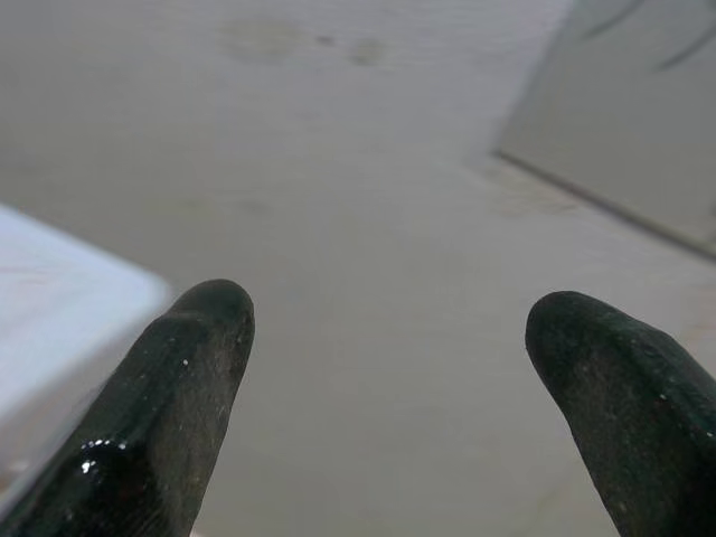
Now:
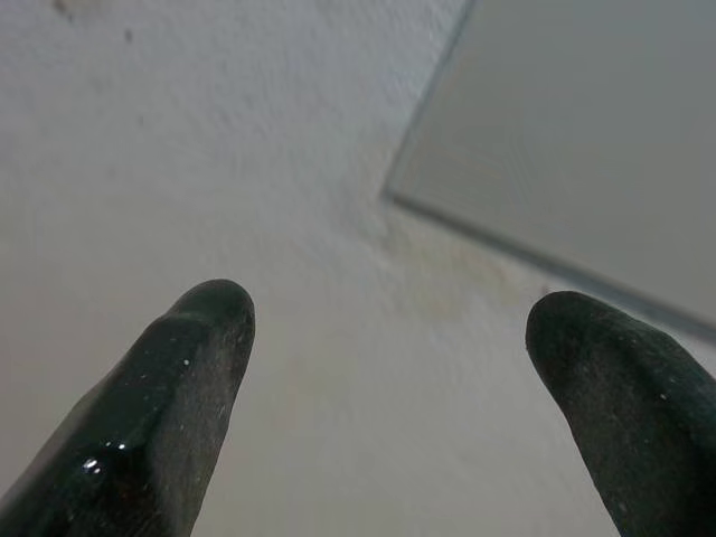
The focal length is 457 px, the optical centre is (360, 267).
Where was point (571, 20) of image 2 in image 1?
[561, 66]
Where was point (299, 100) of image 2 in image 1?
[437, 97]
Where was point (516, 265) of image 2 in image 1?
[534, 180]
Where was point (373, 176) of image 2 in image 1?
[468, 133]
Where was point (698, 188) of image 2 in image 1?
[619, 142]
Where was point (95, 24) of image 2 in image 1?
[350, 60]
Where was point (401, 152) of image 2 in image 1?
[482, 122]
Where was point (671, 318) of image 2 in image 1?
[610, 208]
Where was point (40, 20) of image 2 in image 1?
[326, 59]
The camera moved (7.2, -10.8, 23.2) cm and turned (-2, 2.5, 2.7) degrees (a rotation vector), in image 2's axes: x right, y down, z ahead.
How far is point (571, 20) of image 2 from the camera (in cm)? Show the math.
In image 1: (561, 66)
Lens distortion: small
Without the rotation = (561, 66) rotated by (2, -2.5, -2.7) degrees = (531, 42)
Disparity in x = 531 - 571 = -40 px
Pixels from centre = 531 - 360 = 171 px
Depth = (focal length * move right - pixels from centre * move ahead) / disparity = (457 * 7.2 - 171 * 23.2) / (-40) = (3290.4 - 3967.2) / (-40) = -676.8 / (-40) = 16.9 cm
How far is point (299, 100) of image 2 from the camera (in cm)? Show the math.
In image 1: (437, 97)
Lens distortion: small
Without the rotation = (437, 97) rotated by (2, -2.5, -2.7) degrees = (409, 77)
Disparity in x = 409 - 299 = 110 px
Pixels from centre = 409 - 360 = 49 px
Depth = (focal length * move right - pixels from centre * move ahead) / disparity = (457 * 7.2 - 49 * 23.2) / 110 = (3290.4 - 1136.8) / 110 = 2153.6 / 110 = 19.6 cm
